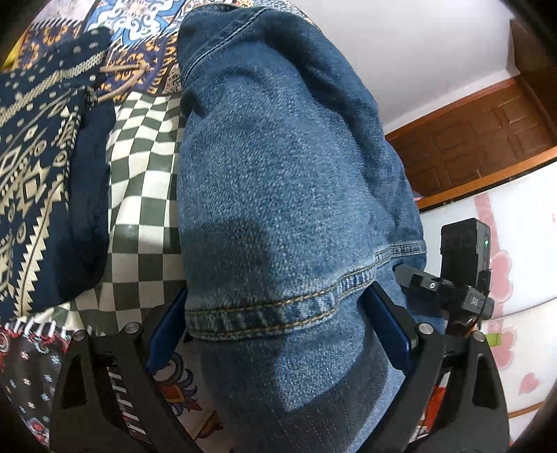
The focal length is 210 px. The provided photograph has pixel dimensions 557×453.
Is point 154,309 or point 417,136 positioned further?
point 417,136

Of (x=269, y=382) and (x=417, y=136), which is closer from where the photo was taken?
(x=269, y=382)

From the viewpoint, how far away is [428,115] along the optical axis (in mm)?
1481

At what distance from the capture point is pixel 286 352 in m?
0.065

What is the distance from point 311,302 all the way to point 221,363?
0.144 feet

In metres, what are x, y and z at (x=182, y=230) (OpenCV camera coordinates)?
(-0.041, 0.002, 0.086)

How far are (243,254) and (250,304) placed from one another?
17 millimetres

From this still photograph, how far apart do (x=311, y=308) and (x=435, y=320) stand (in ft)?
0.551

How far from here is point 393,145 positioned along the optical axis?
1.809 m

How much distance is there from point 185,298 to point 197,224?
0.128 feet

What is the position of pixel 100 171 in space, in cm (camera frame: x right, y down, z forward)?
(-10.6, -3.2, 9.2)

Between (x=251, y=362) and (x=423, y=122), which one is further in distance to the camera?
(x=423, y=122)

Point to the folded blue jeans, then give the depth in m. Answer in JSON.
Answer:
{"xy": [285, 195], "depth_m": 0.075}

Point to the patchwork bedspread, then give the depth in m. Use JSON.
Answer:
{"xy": [142, 195], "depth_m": 0.100}

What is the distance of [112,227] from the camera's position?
92 millimetres

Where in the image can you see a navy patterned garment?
[38,181]

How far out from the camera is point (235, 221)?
0.073 m

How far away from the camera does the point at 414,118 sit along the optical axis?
1608 millimetres

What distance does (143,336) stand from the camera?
62mm

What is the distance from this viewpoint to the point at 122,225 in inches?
3.63
